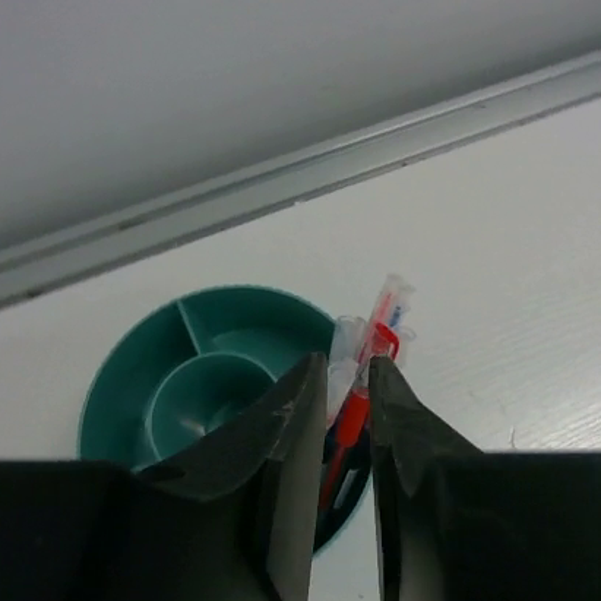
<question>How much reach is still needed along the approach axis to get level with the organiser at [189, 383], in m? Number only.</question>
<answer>0.067</answer>
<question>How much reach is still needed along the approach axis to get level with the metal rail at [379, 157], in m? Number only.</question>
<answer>0.299</answer>
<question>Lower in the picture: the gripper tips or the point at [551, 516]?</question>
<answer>The point at [551, 516]</answer>
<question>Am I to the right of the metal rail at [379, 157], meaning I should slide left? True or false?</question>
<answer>False</answer>
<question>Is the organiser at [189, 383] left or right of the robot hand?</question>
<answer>left</answer>
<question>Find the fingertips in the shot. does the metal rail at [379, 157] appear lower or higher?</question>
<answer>Higher</answer>
